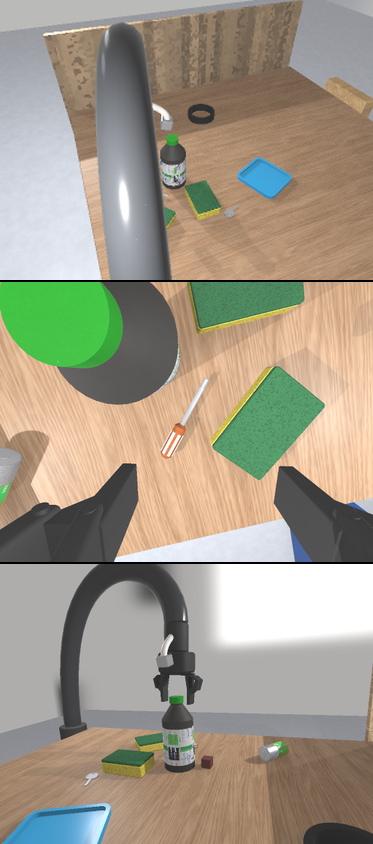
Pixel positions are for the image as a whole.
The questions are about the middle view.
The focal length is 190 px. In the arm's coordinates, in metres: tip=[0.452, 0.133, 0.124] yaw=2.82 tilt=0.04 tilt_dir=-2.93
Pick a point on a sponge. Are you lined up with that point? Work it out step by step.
Sponge: at (265, 422)
Going straight down, the gripper lands at: (192, 423)
Offset right in the picture ≈ 0.073 m
Offset up in the picture ≈ 0.009 m
Picture right, in the arm's axes = (cos(yaw), sin(yaw)) = (cos(2.82), sin(2.82)) = (-0.949, 0.316)
Picture up, in the arm's axes = (-sin(yaw), cos(yaw)) = (-0.316, -0.949)
Move = offset right * picture right + offset up * picture up = 0.073 * (-0.949, 0.316) + 0.009 * (-0.316, -0.949) = (-0.072, 0.015) m
Goal = tip + move = (0.452, 0.133) + (-0.072, 0.015) = (0.380, 0.148) m
Distance to move = sqrt((-0.072)^2 + 0.015^2) = 0.074 m
Lined up (within 0.02 m)? 0.074 >= 0.02, so no
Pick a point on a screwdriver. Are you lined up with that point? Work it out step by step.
Screwdriver: at (180, 426)
Going straight down, the gripper lands at: (192, 423)
Offset right in the picture ≈ -0.014 m
Offset up in the picture ≈ 0.000 m
Picture right, in the arm's axes = (cos(yaw), sin(yaw)) = (cos(2.82), sin(2.82)) = (-0.949, 0.316)
Picture up, in the arm's axes = (-sin(yaw), cos(yaw)) = (-0.316, -0.949)
Move = offset right * picture right + offset up * picture up = -0.014 * (-0.949, 0.316) + 0.000 * (-0.316, -0.949) = (0.013, -0.004) m
Goal = tip + move = (0.452, 0.133) + (0.013, -0.004) = (0.465, 0.129) m
Distance to move = sqrt(0.013^2 + (-0.004)^2) = 0.014 m
Lined up (within 0.02 m)? 0.014 < 0.02, so yes
